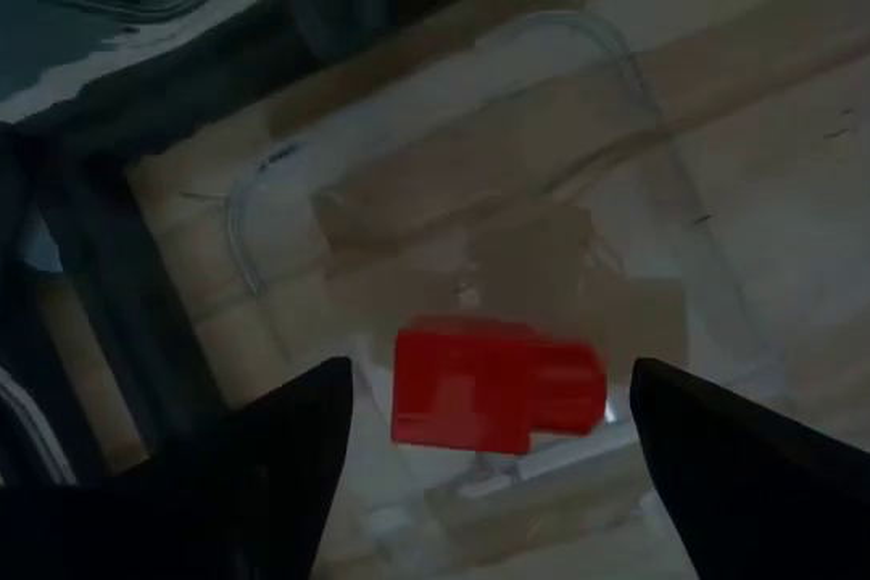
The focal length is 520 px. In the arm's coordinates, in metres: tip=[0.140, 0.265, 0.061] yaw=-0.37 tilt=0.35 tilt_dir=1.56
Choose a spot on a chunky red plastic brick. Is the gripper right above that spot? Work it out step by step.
Chunky red plastic brick: pixel (497, 384)
Spot straight below the gripper: (507, 362)
Gap right in the image ≈ -0.003 m
Gap up in the image ≈ -0.006 m
Image right, in the arm's axes = (cos(yaw), sin(yaw)) = (cos(-0.37), sin(-0.37)) = (0.932, -0.362)
Image up, in the arm's axes = (-sin(yaw), cos(yaw)) = (0.362, 0.932)
Move = gap right * image right + gap up * image up = -0.003 * (0.932, -0.362) + (-0.006) * (0.362, 0.932) = (-0.005, -0.005) m
Target = tip + move = (0.140, 0.265) + (-0.005, -0.005) = (0.135, 0.260) m
Distance to move = sqrt((-0.005)^2 + (-0.005)^2) = 0.007 m
Lined up (within 0.02 m)? 0.007 < 0.02, so yes
